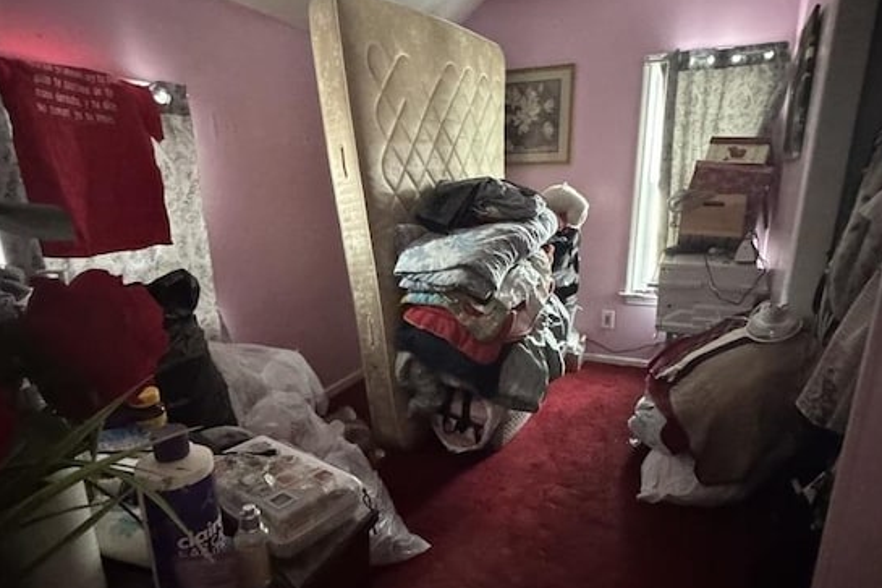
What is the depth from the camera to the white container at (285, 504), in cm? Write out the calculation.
Edges: (215, 457), (371, 509)
Physical size across the line of sight ≈ 22.8 cm
Size in pixels = √((371 − 215)² + (509 − 457)²) = 164 px
Focal length ≈ 540 px
Depth = focal length × physical size ÷ size in pixels = 540 × 22.8 ÷ 164 = 75.1 cm
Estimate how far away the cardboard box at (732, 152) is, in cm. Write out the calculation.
Edges: (706, 150), (770, 152)
Physical size across the line of sight ≈ 34.2 cm
Size in pixels = √((770 − 706)² + (152 − 150)²) = 64 px
Depth = focal length × physical size ÷ size in pixels = 540 × 34.2 ÷ 64 = 288.6 cm
